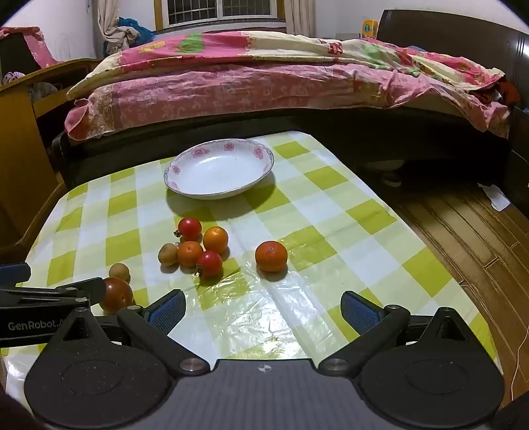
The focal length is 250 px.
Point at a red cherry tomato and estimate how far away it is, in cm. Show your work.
Position in the image: (210, 262)
Opposite edges: (196, 263), (222, 263)
Apparent size = 222 - 196 = 26 px
Real size ≈ 2.7 cm
Depth = focal length × real size / apparent size = 250 × 2.7 / 26 = 26.0 cm
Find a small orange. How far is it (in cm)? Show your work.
Position in the image: (270, 254)
Opposite edges: (255, 256), (287, 256)
Apparent size = 287 - 255 = 32 px
Real size ≈ 3.3 cm
Depth = focal length × real size / apparent size = 250 × 3.3 / 32 = 25.8 cm
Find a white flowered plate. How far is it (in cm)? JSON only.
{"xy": [215, 169], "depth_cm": 41.0}
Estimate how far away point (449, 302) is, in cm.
20.6
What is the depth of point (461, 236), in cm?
63.7
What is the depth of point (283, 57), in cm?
43.4
